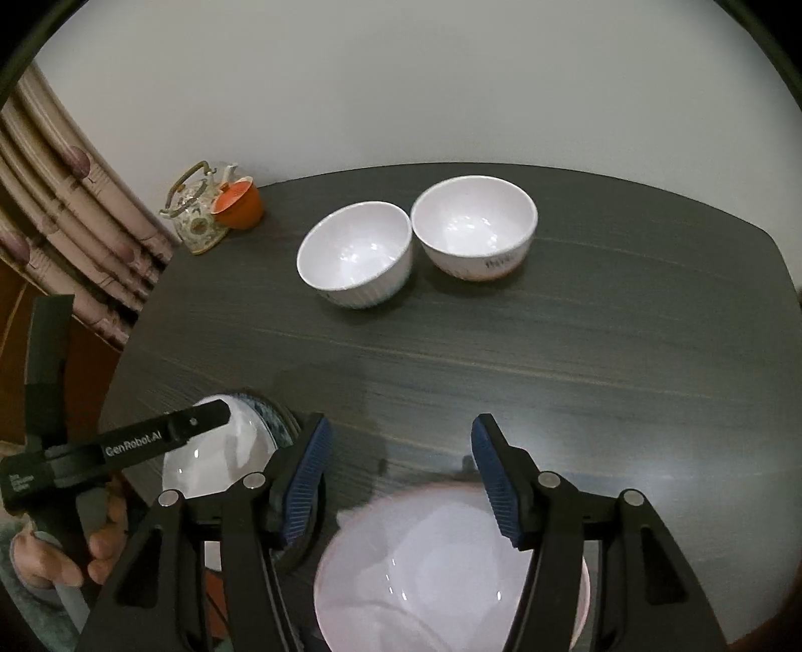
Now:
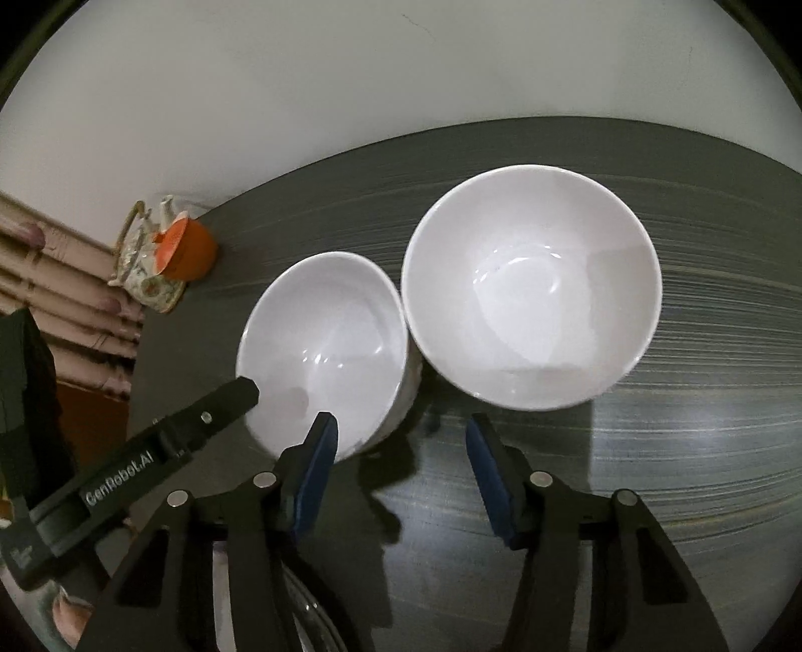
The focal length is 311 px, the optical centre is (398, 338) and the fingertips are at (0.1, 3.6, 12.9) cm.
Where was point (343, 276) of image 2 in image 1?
[372, 217]
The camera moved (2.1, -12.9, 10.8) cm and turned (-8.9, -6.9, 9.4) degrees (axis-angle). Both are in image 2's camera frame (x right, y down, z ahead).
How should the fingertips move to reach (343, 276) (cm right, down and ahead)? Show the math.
Same point in image 1: (372, 217)
Lens distortion: too large to triangulate
Depth by eye ≈ 16.4 cm
Right of the camera = (x − centre x) × depth / focal length = (343 − 398) × 16.4 / 311 = -2.9 cm
Down from the camera = (y − centre y) × depth / focal length = (276 − 338) × 16.4 / 311 = -3.3 cm
From the fingertips = (right, down, depth) − fingertips = (-2.9, -3.3, 16.4) − (0.1, 3.6, 12.9) = (-3.0, -6.9, 3.5) cm
Between the fingers? no
